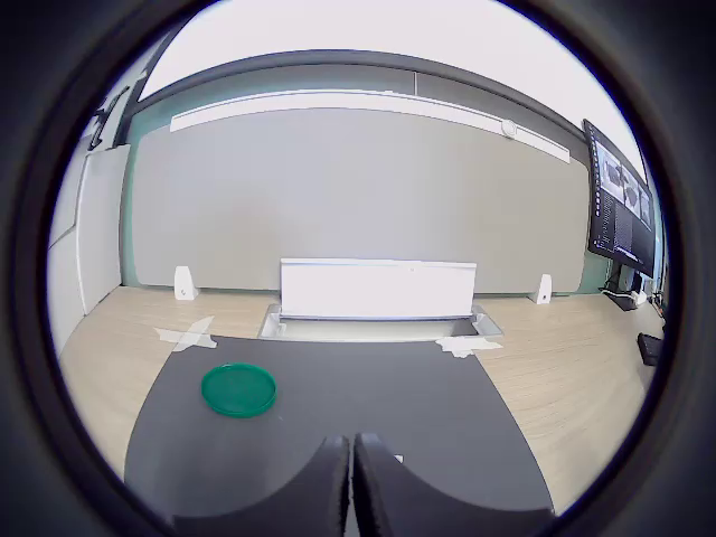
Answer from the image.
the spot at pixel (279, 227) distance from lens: 46.3cm
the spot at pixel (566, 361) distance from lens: 34.1cm
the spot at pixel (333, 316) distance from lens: 49.6cm
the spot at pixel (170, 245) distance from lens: 45.3cm
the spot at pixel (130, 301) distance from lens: 43.3cm
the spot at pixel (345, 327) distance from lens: 48.2cm
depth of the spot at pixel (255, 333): 40.0cm
